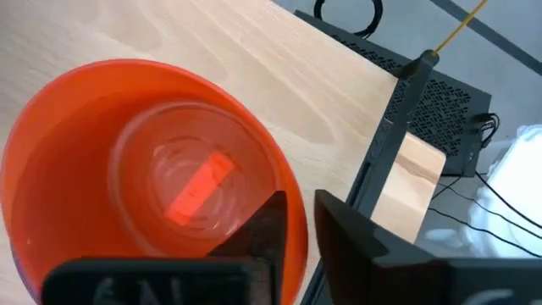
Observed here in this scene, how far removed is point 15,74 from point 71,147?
9.2 centimetres

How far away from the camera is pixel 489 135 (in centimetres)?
72.3

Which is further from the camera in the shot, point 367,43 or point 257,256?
point 367,43

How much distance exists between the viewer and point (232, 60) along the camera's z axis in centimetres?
19.3

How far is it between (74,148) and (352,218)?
0.122m

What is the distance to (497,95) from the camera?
4.753 feet

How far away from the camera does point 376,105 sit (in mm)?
215

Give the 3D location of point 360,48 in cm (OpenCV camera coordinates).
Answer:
(22.1, -26.6, 68.2)

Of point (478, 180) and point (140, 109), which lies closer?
point (140, 109)

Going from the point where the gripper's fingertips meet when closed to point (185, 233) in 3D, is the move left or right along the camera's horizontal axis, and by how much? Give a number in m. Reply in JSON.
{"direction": "left", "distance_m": 0.056}

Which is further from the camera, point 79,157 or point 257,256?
point 79,157

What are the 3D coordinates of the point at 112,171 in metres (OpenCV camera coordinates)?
(-0.081, 0.008, 0.138)

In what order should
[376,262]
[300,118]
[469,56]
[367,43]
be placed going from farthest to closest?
[469,56] > [367,43] > [300,118] > [376,262]

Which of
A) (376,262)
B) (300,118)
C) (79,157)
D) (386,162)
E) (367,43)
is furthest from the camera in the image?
(367,43)

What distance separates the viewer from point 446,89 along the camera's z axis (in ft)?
2.387

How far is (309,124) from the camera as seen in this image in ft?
0.663

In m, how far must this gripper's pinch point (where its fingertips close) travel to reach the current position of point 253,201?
0.043

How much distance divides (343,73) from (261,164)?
11.3 cm

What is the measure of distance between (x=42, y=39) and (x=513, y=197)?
0.957 meters

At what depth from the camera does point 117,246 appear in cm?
13.1

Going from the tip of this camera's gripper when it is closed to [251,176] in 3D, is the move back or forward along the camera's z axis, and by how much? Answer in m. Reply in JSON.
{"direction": "forward", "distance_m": 0.037}

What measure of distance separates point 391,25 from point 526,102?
88.8 cm

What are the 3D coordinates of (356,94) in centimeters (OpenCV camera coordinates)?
(6.5, -4.7, 21.2)

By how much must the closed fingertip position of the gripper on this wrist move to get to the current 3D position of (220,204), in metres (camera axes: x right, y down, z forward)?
(-0.038, 0.008, 0.038)

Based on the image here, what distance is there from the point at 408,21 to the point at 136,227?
5.261 feet

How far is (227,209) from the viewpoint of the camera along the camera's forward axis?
0.482 feet

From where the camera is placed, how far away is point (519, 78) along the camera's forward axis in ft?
4.877
